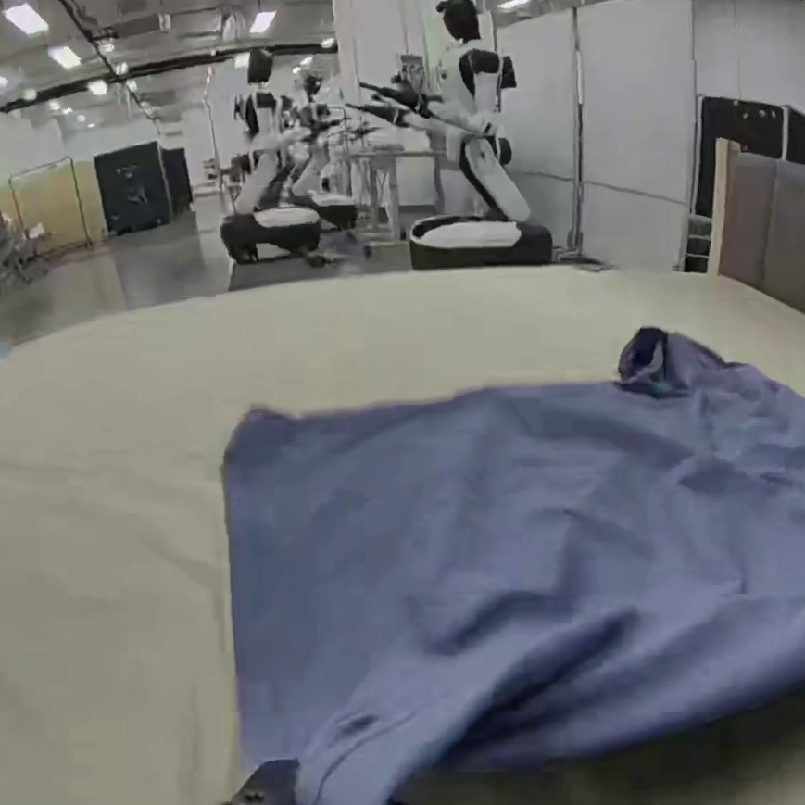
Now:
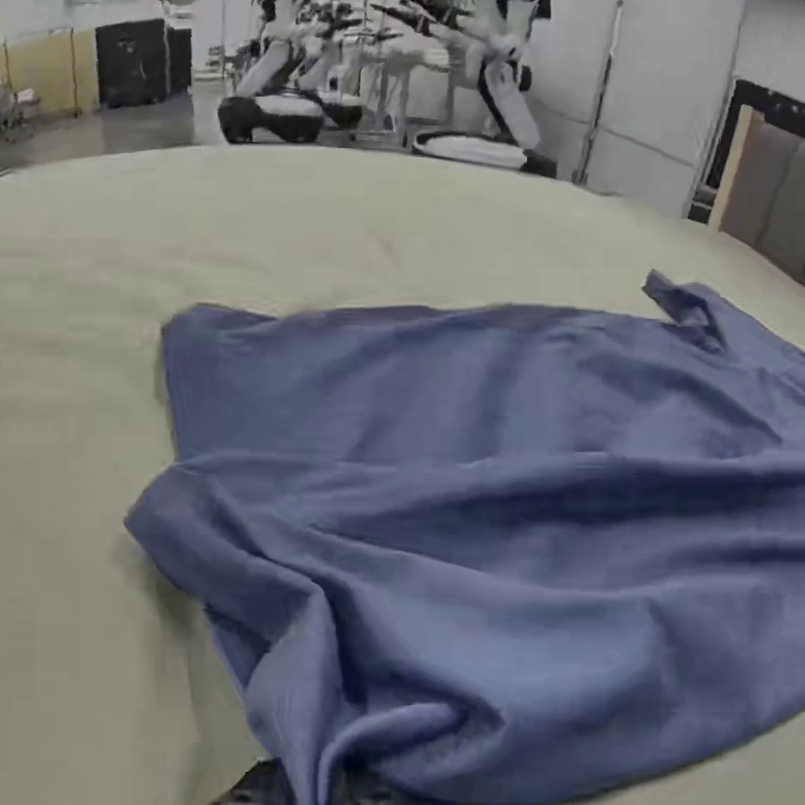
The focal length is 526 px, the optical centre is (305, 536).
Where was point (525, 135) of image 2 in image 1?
[515, 209]
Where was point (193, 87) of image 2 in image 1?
[194, 204]
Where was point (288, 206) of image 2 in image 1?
[293, 384]
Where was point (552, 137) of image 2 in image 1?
[541, 203]
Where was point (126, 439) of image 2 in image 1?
[166, 732]
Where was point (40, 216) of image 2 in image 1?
[57, 416]
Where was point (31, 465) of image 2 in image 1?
[86, 761]
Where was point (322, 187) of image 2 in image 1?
[325, 348]
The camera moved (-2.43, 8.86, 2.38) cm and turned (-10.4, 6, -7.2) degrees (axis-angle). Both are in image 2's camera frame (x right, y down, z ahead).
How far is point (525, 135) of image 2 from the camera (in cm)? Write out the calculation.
Match in image 1: (515, 209)
Lens distortion: too large to triangulate
Depth ≈ 194.5 cm
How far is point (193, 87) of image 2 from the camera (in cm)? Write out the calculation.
Match in image 1: (194, 204)
Lens distortion: too large to triangulate
Depth ≈ 632.3 cm
